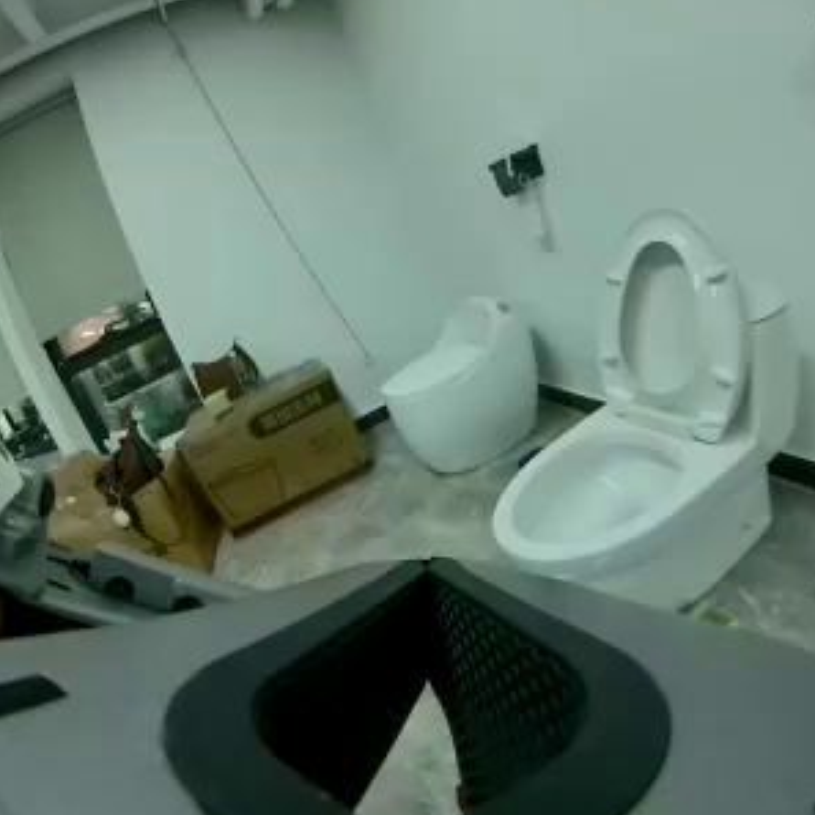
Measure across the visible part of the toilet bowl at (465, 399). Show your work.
Real size ≈ 67.1 cm
Edge pixels: (411, 450), (528, 333)
Size in pixels = sqrt((528 - 411)^2 + (450 - 333)^2) = 165 px
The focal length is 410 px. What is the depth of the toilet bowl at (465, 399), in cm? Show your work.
Distance = focal length * real size / size in pixels = 410 * 67.1 / 165 = 166.7 cm
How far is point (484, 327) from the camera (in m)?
1.685
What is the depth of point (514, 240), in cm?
167.9
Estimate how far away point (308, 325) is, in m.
2.301
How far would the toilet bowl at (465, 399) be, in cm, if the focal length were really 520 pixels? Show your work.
Distance = focal length * real size / size in pixels = 520 * 67.1 / 165 = 211.5 cm
